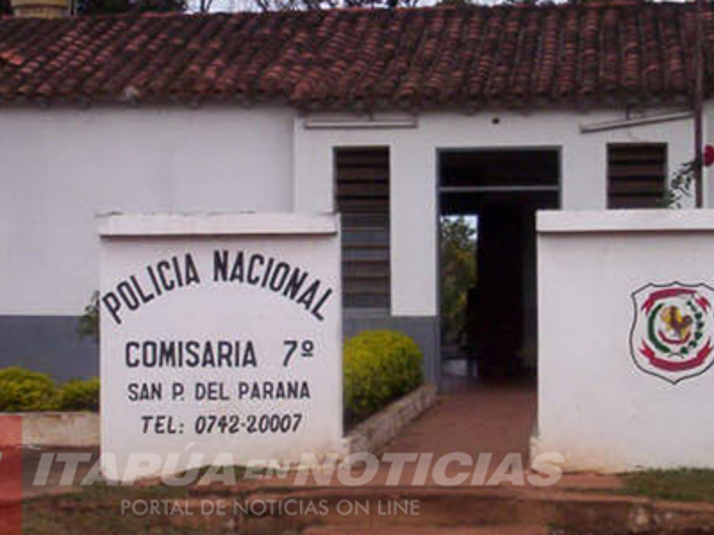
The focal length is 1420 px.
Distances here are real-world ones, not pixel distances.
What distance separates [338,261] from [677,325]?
2.53 meters

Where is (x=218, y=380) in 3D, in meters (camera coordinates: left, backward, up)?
(1.03, -10.67, -0.85)

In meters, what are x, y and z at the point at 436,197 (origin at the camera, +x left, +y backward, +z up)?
(-0.95, -16.97, 0.84)

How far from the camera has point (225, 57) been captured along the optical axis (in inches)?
727

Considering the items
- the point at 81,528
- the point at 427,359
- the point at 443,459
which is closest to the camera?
the point at 81,528

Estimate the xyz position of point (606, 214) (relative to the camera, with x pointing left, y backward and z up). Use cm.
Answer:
(-180, -1022, 38)

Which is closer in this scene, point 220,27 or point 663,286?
point 663,286

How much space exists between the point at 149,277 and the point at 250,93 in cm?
683

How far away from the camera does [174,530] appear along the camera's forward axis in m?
9.60

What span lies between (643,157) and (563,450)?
284 inches

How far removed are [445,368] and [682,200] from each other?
18.5 ft

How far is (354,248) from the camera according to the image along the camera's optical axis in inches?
684

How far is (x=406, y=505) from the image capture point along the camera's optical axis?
964 cm

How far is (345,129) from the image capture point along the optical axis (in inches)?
674

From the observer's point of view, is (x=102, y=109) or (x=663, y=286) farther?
(x=102, y=109)

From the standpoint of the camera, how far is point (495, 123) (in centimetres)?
1691

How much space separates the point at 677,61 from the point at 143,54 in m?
6.90

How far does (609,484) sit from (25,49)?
39.3ft

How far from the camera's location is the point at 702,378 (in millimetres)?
10217

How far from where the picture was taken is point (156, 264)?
35.2ft

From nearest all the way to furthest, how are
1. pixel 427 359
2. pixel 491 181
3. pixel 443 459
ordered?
pixel 443 459 → pixel 427 359 → pixel 491 181

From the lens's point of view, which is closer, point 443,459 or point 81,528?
point 81,528

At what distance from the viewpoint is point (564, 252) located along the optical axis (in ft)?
33.9
